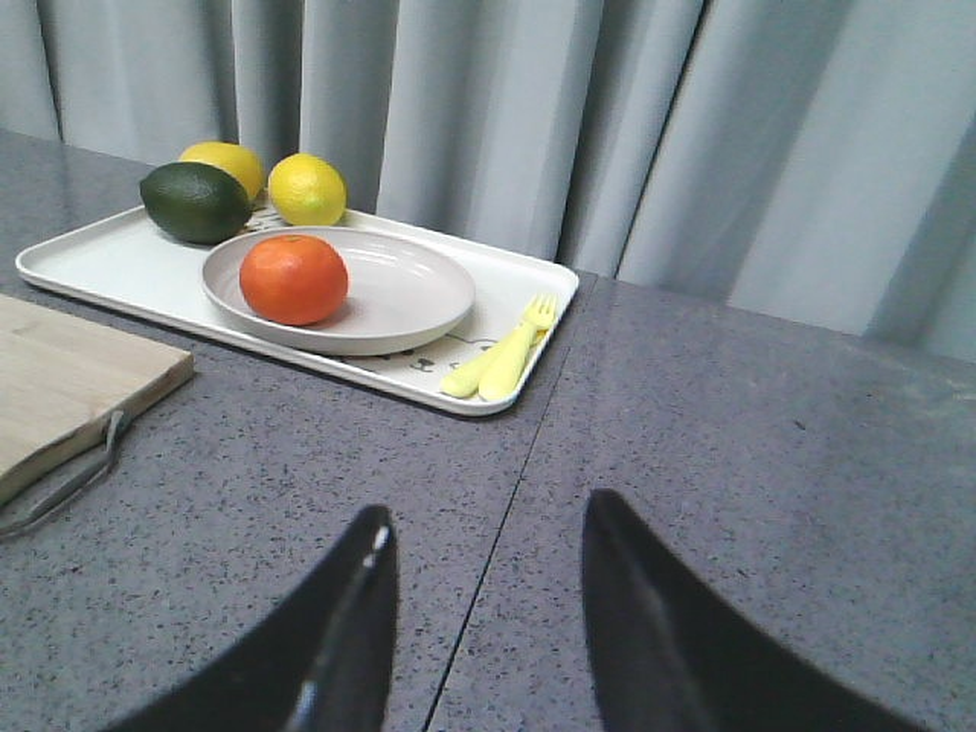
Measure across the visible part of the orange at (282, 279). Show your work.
Actual size ≈ 7.1 cm
Edges: (240, 279), (348, 279)
Size in the image = 348 − 240 = 108 px
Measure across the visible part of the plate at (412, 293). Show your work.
Actual size ≈ 19.5 cm
Edges: (204, 282), (473, 300)
Size in the image = √((473 − 204)² + (300 − 282)²) = 270 px
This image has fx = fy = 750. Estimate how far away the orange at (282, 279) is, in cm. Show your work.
Depth = focal length × actual size ÷ size in the image = 750 × 7.1 ÷ 108 = 49.3 cm
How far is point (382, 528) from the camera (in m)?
0.10
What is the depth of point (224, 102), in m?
0.78
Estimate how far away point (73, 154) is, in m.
0.79
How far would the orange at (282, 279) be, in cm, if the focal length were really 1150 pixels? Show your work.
Depth = focal length × actual size ÷ size in the image = 1150 × 7.1 ÷ 108 = 75.6 cm
